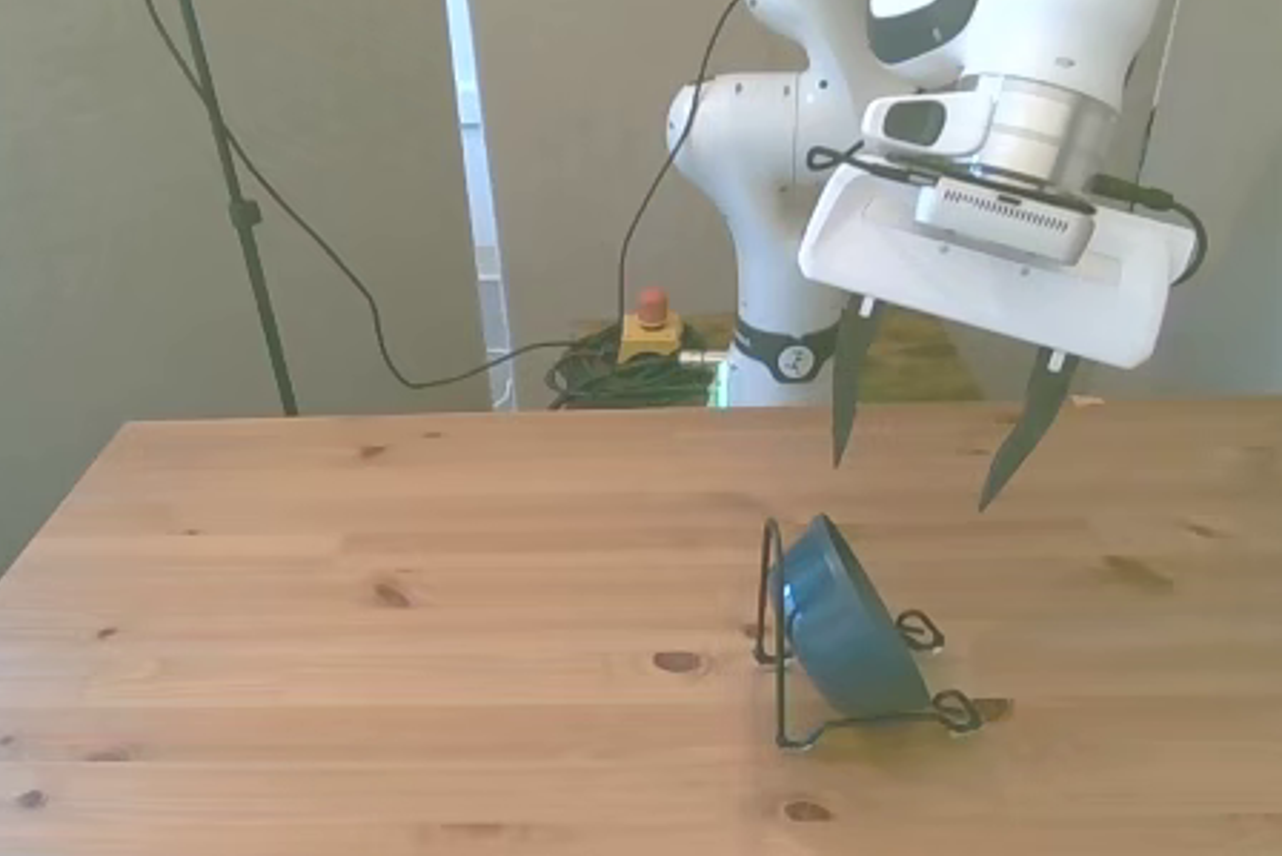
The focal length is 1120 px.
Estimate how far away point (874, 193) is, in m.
0.62
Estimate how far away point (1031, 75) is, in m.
0.56
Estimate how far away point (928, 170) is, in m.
0.60
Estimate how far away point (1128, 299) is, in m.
0.59
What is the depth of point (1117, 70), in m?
0.57
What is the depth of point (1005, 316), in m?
0.61
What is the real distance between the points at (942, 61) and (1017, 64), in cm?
6.9
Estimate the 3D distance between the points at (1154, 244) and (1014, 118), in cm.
10.0
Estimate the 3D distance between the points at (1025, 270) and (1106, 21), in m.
0.13
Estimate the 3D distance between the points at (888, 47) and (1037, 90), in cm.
11.0
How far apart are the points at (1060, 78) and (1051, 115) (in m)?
0.02
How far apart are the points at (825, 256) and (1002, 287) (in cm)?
9.8
